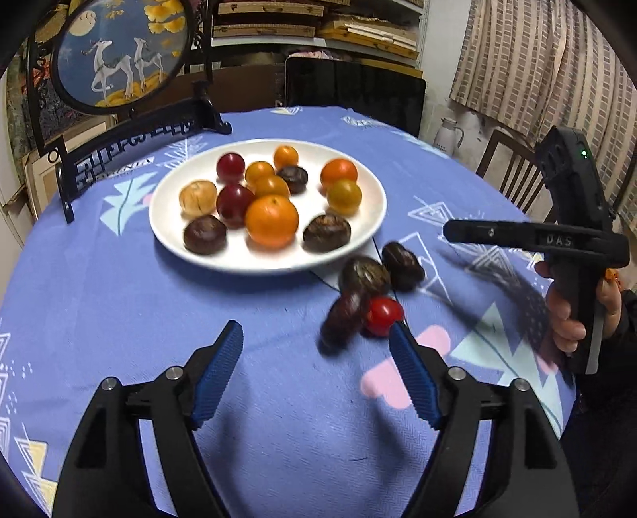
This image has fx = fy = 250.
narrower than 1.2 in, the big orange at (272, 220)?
no
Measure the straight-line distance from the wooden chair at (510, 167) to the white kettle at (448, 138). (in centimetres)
74.5 cm
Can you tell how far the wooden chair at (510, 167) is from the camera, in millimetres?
595 mm
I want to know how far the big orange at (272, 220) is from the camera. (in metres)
0.192 m
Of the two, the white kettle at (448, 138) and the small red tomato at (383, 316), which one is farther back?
the white kettle
